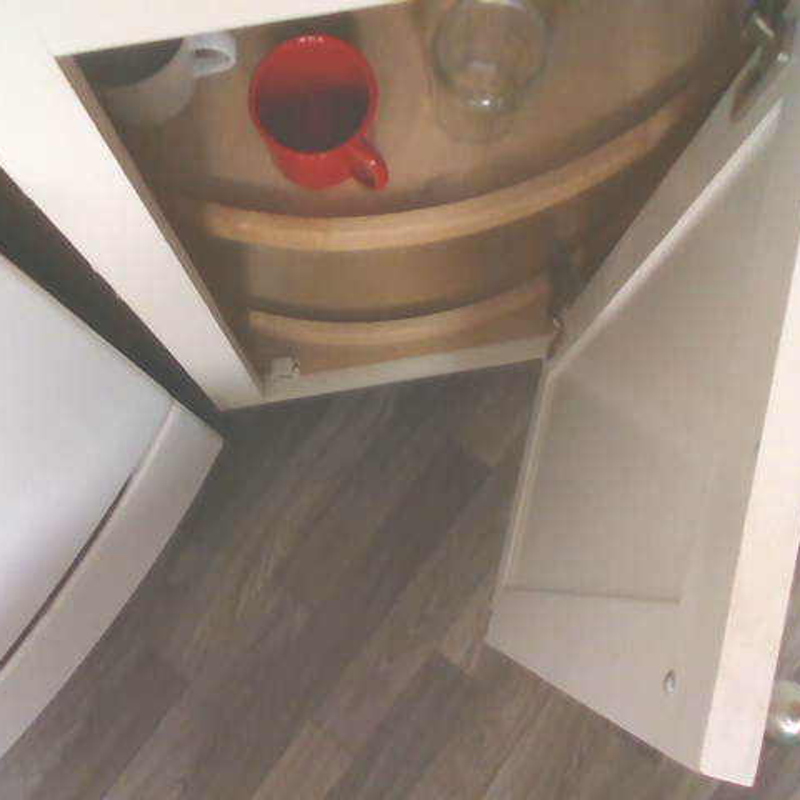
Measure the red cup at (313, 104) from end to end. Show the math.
Physical span ≈ 10.6 cm
Edge pixels: (304, 35), (324, 187)
Span in the image = √((324 - 304)² + (187 - 35)²) = 153 px
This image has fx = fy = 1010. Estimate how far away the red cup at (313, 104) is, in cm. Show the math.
Depth = focal length · physical span / span in the image = 1010 · 10.6 / 153 = 70.0 cm
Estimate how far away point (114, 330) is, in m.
0.866
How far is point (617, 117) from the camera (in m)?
0.761
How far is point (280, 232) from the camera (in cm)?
74.2
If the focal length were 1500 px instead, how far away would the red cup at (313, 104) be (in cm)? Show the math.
Depth = focal length · physical span / span in the image = 1500 · 10.6 / 153 = 103.9 cm
